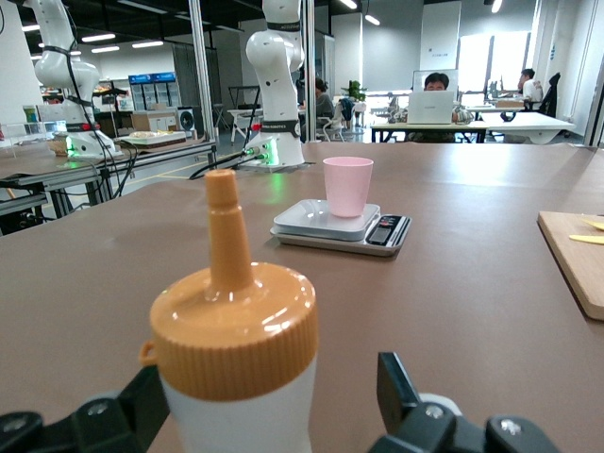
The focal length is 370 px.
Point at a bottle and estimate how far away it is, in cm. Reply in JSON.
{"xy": [233, 344], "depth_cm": 9.7}
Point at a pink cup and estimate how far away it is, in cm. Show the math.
Position in the image: (346, 174)
Endpoints: (326, 186), (368, 186)
Size in pixels = 368 - 326 = 42 px
True size ≈ 6.4 cm
Distance = focal length × true size / size in pixels = 370 × 6.4 / 42 = 56.4 cm
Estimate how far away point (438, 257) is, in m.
0.511
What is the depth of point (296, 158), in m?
1.191
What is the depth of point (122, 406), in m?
0.113
